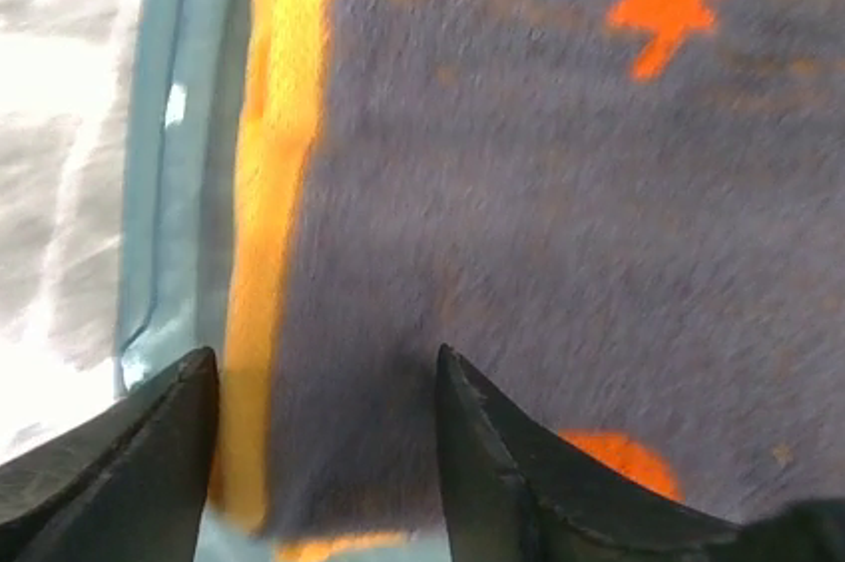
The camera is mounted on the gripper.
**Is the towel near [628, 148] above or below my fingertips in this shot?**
above

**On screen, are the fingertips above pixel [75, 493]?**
yes

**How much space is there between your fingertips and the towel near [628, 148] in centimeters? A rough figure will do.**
approx. 7 cm

